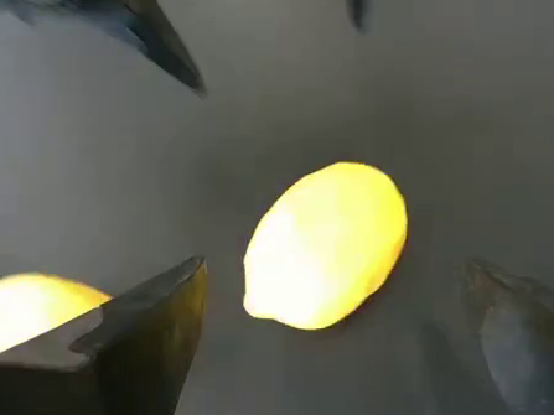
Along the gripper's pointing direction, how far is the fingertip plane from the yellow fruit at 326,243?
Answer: Along where the gripper points, the separation between its tips and the yellow fruit at 326,243 is 0.034 m.
